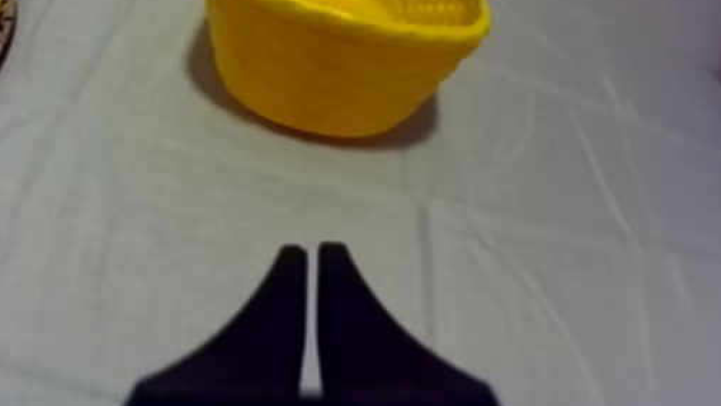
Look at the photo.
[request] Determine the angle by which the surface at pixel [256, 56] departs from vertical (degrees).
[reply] Approximately 9°.
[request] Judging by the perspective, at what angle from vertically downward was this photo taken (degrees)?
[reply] Approximately 40°.
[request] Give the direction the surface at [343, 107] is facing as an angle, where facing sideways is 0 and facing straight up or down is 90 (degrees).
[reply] Approximately 5°.
